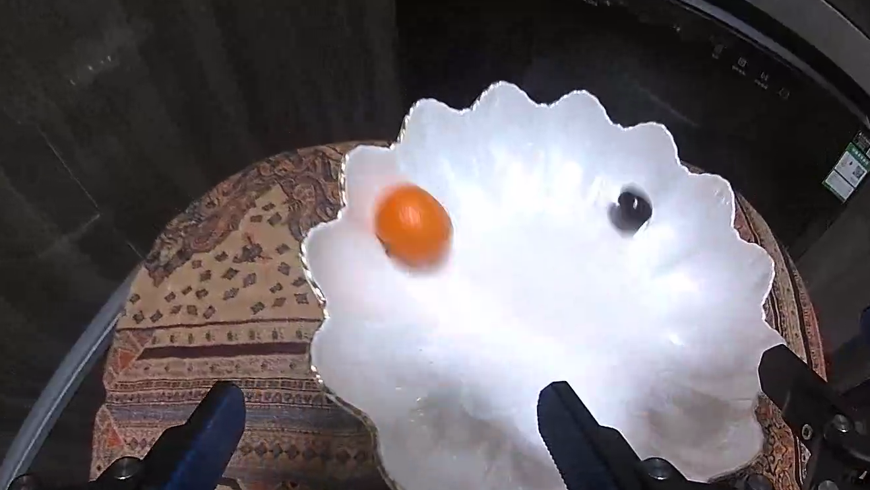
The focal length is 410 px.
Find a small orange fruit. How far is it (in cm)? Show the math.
Location: (414, 224)
Edge pixels: (375, 208), (450, 246)
Size in pixels = √((450 − 375)² + (246 − 208)²) = 84 px
Actual size ≈ 4.9 cm
Distance from the camera = focal length × actual size ÷ size in pixels = 410 × 4.9 ÷ 84 = 23.9 cm
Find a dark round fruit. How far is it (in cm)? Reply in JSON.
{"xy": [630, 208], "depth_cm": 24.7}
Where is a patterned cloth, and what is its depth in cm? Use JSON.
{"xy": [238, 289], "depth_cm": 26.6}
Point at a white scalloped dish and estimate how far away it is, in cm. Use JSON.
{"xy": [693, 421], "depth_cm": 17.4}
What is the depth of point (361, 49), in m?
0.473
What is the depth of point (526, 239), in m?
0.263
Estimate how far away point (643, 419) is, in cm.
19.4
